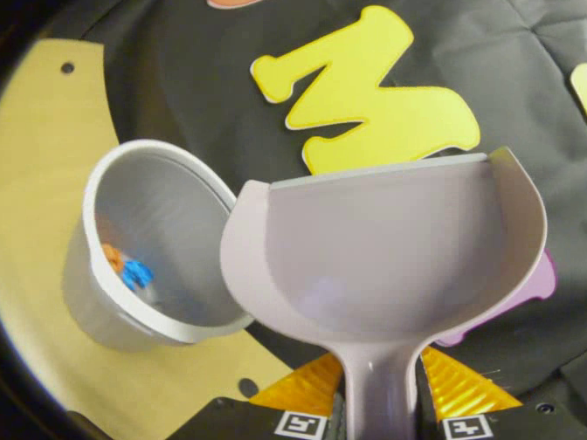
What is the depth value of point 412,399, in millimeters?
88 millimeters or so.
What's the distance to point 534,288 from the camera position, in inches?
The depth is 11.7 inches.
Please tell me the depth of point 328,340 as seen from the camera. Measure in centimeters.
It's roughly 13.4 centimeters from the lens.
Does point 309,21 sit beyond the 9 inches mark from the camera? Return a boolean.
True
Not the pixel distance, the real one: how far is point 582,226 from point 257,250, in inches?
Roughly 20.0 inches in a straight line.
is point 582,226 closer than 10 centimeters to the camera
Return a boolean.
False
